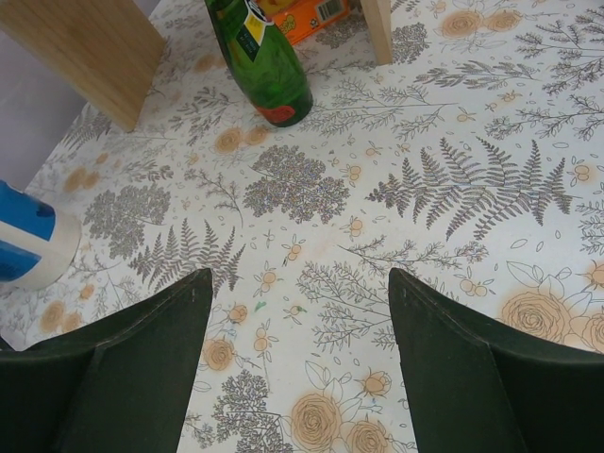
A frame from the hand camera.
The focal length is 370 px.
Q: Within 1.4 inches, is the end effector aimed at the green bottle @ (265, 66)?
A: No.
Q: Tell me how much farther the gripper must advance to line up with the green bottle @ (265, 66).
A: 26.5 centimetres.
